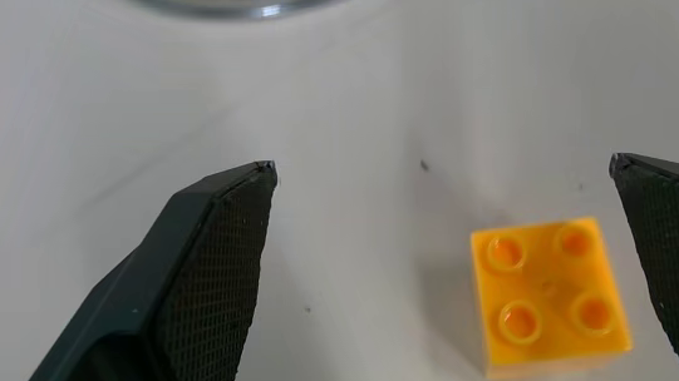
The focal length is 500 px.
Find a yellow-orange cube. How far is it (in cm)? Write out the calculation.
Location: (547, 297)
Edge pixels: (479, 306), (616, 289)
Size in the image = √((616 − 479)² + (306 − 289)²) = 138 px
True size ≈ 3.3 cm
Distance from the camera = focal length × true size / size in the image = 500 × 3.3 / 138 = 12.0 cm
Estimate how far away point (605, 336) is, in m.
0.112
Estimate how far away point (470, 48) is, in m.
0.210
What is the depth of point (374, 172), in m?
0.182
